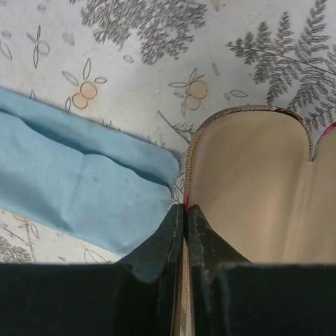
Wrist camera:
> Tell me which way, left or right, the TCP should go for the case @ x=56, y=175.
left
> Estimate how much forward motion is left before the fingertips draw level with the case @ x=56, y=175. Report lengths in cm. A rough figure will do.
3cm
